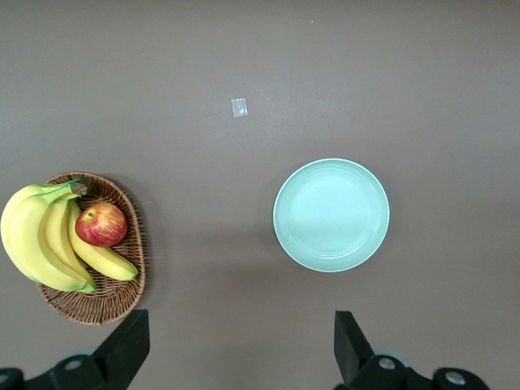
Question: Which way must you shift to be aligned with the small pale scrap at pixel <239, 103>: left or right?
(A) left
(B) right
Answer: A

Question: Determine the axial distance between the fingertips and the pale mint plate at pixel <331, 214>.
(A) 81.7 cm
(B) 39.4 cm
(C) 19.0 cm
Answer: B

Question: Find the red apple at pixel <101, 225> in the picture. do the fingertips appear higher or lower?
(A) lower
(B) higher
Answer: A

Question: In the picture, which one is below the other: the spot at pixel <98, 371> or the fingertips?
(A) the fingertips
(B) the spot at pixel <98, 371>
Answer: B

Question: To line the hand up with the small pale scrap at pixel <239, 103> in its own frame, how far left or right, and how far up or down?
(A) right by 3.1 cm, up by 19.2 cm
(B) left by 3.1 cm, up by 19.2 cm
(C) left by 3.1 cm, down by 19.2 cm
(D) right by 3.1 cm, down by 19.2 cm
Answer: B

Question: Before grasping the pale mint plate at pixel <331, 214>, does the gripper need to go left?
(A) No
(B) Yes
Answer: A

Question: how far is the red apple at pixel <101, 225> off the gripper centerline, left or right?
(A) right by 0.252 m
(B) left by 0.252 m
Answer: B

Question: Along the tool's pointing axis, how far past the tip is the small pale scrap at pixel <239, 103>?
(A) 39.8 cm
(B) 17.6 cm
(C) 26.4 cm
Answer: A

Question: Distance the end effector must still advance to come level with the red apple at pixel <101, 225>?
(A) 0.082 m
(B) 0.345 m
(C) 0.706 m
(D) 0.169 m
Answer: B

